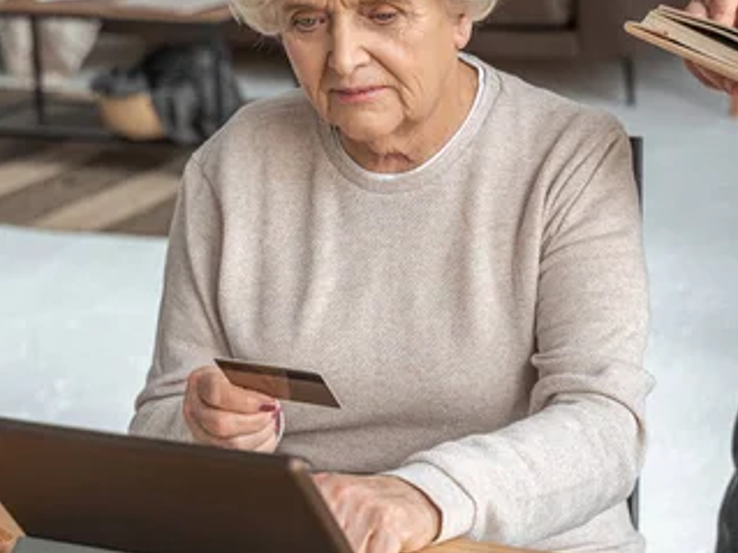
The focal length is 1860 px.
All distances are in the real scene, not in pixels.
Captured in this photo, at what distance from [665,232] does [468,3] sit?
274 centimetres

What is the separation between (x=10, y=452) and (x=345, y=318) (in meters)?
0.56

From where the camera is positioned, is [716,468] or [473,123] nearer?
[473,123]

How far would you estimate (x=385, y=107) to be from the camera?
167 cm

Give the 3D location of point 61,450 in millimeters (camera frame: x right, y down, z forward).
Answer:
(-185, 104, 1141)

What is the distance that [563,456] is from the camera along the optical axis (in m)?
1.51

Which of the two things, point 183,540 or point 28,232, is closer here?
point 183,540

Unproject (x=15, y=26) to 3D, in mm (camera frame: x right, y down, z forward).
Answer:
(-1219, -862, 6470)

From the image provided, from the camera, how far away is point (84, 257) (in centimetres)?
439

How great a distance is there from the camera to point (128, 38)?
7.13 metres

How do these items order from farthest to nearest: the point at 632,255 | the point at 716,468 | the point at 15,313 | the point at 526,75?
the point at 526,75, the point at 15,313, the point at 716,468, the point at 632,255

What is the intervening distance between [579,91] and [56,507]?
479 centimetres

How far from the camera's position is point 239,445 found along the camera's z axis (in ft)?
4.91

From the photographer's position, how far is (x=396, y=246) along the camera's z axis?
1.70 m

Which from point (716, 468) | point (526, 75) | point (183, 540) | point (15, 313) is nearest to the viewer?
point (183, 540)

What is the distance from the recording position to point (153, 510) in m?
1.15

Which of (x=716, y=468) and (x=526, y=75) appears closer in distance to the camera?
(x=716, y=468)

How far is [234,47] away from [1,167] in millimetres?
1433

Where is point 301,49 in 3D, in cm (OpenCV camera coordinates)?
(-6, -20, 167)

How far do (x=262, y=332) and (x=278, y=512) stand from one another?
2.06ft

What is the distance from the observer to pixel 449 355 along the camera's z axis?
5.47 feet

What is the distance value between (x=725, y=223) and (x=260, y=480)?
11.3 ft

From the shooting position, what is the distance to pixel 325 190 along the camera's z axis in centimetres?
173
